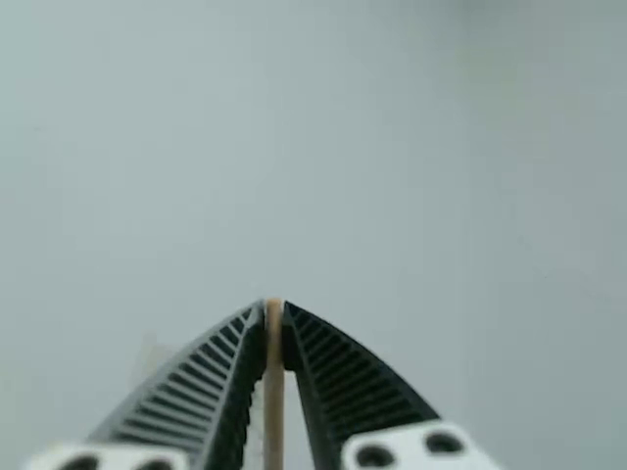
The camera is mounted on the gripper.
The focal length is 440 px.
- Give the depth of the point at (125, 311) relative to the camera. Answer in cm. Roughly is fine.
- Approx. 44 centimeters.
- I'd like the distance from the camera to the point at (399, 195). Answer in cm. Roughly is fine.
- Approx. 71 centimeters.
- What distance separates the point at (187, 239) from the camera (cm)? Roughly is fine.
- Approx. 50 centimeters.
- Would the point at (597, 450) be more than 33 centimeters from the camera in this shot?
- Yes.
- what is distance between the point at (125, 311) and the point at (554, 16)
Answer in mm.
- Approx. 891 millimeters.
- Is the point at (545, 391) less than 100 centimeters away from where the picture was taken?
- Yes.
